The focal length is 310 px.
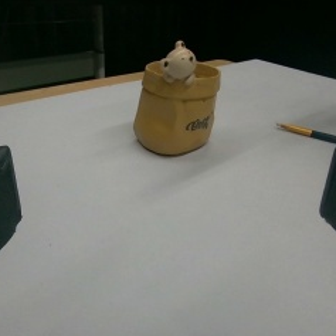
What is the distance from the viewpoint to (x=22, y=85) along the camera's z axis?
1677 millimetres

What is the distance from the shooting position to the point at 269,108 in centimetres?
45.6

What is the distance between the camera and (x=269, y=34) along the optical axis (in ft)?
3.85

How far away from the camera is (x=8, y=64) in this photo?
1.59 meters

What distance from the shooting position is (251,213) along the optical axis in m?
0.25

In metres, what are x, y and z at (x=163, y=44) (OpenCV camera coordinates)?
(-0.041, -1.068, 2.666)

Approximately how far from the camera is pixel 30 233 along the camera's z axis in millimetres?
209

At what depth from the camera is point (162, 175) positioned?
286 mm

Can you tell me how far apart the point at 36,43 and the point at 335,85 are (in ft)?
6.04

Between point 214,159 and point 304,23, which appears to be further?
point 304,23

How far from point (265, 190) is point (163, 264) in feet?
0.41

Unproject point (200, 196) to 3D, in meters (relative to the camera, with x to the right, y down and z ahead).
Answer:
(0.027, 0.024, 0.262)

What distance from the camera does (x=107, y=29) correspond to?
2258 millimetres

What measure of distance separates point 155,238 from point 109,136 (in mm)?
162

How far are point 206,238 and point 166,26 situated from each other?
8.771ft

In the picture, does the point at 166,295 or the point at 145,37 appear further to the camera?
the point at 145,37

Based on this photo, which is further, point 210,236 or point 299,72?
point 299,72

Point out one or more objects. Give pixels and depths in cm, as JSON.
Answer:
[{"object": "tan cup", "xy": [176, 111], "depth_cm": 28.8}]
